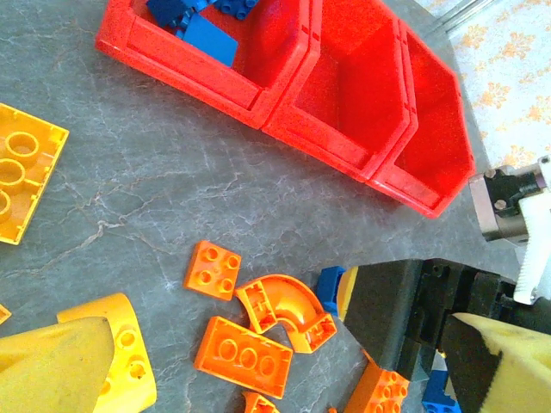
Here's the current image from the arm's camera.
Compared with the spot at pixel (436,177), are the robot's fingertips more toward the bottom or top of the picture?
The robot's fingertips are closer to the bottom edge than the spot at pixel (436,177).
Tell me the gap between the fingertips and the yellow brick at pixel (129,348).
That's about 10.9 cm.
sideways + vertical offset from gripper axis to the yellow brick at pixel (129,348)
The gripper should go 7.3 cm left and 6.4 cm down.
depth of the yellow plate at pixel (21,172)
I'd estimate 16.1 cm.
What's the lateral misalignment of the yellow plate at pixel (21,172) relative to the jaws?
12.2 cm left, more or less.
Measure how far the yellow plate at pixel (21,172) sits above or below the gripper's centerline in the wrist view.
1.7 cm up in the wrist view.
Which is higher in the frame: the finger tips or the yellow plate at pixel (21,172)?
The yellow plate at pixel (21,172) is higher in the frame.
